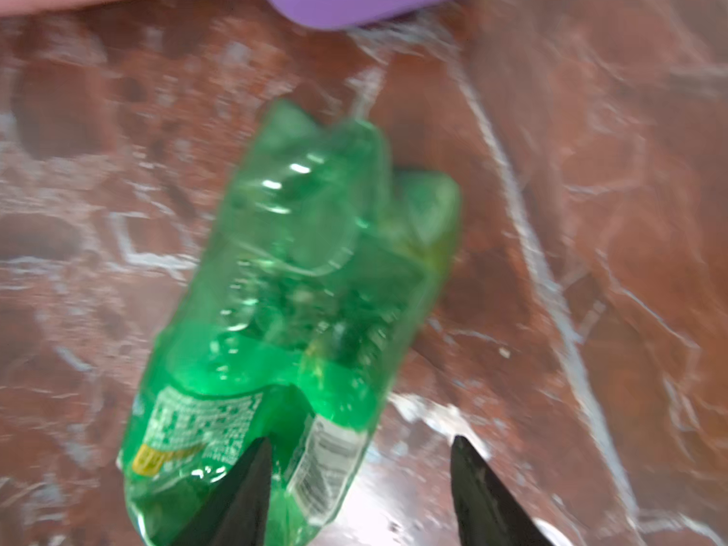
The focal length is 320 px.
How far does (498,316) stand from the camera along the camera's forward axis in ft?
0.420

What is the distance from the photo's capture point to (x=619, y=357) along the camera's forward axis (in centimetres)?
13.3

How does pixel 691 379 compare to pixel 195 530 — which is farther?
pixel 691 379

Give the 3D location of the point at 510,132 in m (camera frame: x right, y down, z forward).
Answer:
(0.055, -0.049, 0.122)

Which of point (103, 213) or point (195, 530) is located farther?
point (103, 213)

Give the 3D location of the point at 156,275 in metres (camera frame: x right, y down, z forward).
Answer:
(-0.076, 0.001, 0.118)

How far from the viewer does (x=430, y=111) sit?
4.72 inches

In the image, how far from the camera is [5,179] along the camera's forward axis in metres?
0.112

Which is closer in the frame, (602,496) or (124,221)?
(124,221)

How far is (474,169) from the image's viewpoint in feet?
0.402

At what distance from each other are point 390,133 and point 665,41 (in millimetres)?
110

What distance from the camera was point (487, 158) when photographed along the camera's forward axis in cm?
12.3

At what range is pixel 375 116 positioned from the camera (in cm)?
11.9

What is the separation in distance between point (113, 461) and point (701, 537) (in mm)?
246

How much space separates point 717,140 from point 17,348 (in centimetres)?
27.6

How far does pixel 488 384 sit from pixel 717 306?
9.9 cm

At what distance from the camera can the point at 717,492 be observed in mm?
140
